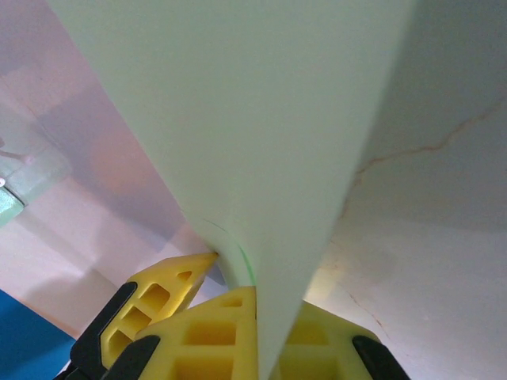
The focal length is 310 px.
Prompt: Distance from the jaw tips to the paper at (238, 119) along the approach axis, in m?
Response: 0.008 meters.

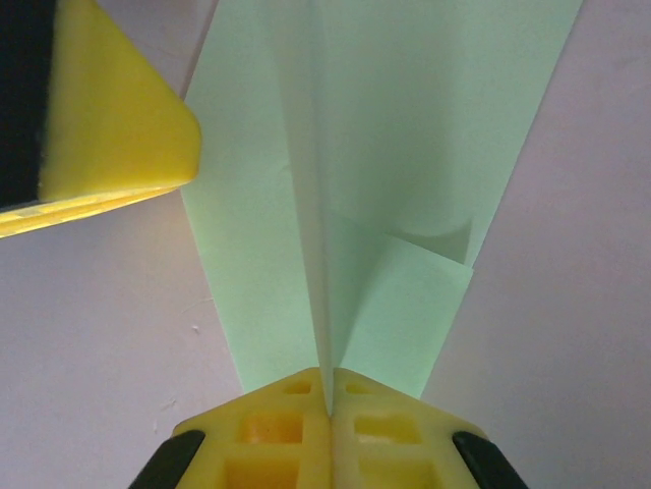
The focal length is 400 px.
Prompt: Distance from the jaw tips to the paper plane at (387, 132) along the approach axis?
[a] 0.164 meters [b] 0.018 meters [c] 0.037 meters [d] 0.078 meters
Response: c

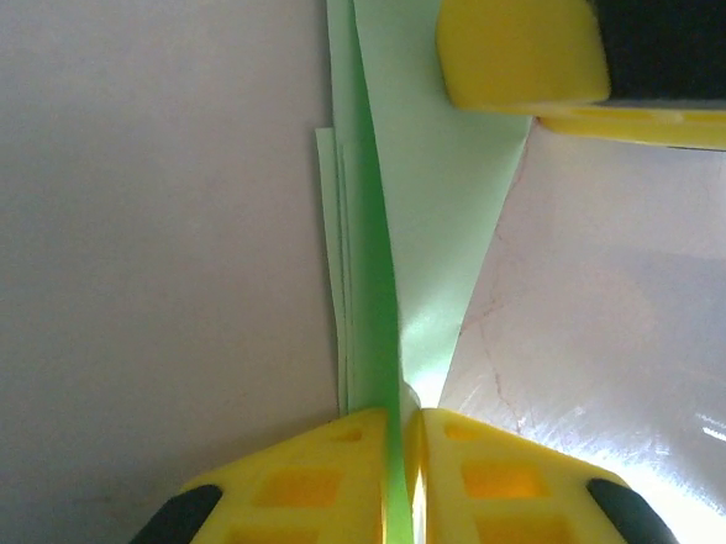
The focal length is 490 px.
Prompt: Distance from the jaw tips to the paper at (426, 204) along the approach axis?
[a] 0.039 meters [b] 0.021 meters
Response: b

